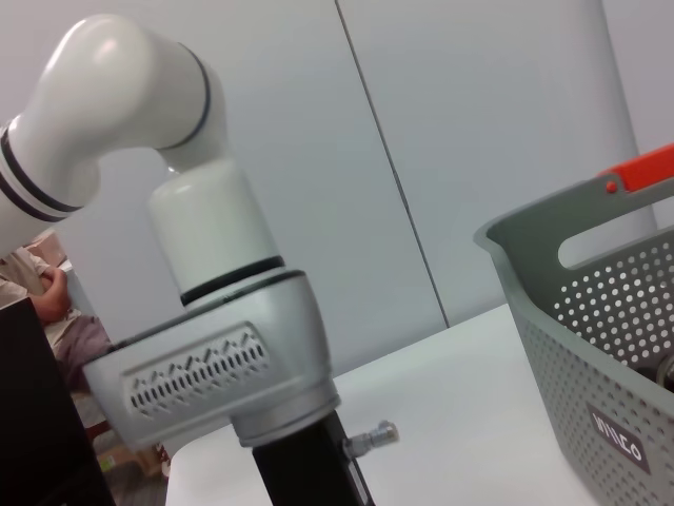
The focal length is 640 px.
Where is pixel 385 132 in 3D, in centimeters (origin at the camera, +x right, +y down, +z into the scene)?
(5.0, -14.6, 74.7)

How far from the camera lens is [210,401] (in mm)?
312

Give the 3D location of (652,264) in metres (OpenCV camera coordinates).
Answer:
(0.252, 0.006, 0.526)

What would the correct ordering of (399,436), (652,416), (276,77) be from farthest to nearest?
(276,77), (399,436), (652,416)

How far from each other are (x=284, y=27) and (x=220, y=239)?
0.440 meters

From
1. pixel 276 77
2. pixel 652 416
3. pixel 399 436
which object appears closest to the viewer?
pixel 652 416

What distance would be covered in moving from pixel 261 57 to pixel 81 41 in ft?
1.326

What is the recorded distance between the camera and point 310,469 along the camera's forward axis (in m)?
0.335

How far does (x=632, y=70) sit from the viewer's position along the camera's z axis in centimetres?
73.7

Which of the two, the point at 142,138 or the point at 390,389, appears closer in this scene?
the point at 142,138

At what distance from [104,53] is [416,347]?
55.8 centimetres

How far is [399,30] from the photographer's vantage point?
719 mm

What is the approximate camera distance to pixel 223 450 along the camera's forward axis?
0.727 metres

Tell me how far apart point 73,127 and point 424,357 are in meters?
0.517

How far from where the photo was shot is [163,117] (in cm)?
33.8

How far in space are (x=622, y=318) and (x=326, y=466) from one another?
317 mm

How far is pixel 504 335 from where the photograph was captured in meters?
0.734

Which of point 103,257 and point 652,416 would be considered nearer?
point 652,416

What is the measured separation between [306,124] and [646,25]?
1.262 feet

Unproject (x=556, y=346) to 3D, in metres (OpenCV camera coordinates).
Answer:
(0.130, 0.055, 0.392)

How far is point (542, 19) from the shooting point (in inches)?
29.05

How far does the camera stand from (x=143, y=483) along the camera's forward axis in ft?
7.691

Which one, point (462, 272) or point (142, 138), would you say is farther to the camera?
point (462, 272)
